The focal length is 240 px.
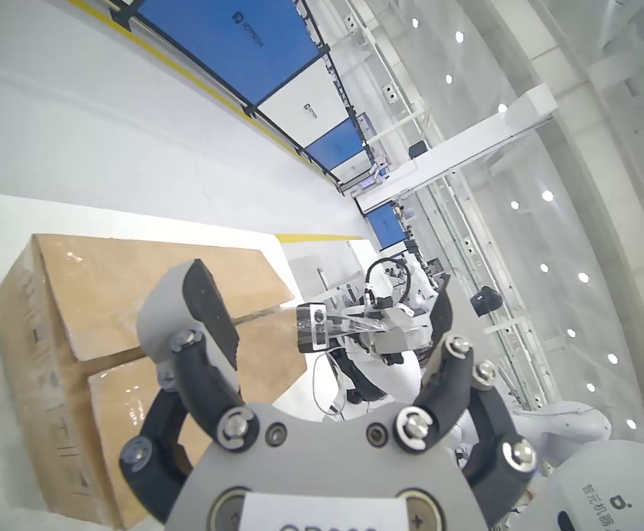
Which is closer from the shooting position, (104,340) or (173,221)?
(104,340)

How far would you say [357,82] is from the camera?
727.9 centimetres

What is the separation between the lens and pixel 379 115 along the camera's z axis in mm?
7324

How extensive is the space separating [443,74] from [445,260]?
6106 mm

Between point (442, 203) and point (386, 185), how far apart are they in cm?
283.2

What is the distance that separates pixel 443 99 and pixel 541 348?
853.0 cm

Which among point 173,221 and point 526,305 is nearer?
point 173,221

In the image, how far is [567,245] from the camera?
260.17 inches

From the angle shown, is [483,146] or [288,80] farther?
[483,146]

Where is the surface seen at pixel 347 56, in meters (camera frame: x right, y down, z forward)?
(0.553, -6.506, 7.209)

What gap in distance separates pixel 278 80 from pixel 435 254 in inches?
318.42

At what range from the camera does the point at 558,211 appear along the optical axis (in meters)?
6.619

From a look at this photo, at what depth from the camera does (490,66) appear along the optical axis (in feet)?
20.507

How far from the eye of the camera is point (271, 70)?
2.349 metres

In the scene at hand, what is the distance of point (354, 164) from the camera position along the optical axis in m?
5.523

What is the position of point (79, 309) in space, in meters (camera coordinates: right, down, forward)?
(-0.192, 0.034, 0.173)

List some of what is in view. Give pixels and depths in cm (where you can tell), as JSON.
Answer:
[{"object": "box", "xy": [99, 282], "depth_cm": 19.6}, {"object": "tape", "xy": [280, 317]}]

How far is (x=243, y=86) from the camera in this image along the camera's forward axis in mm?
2393
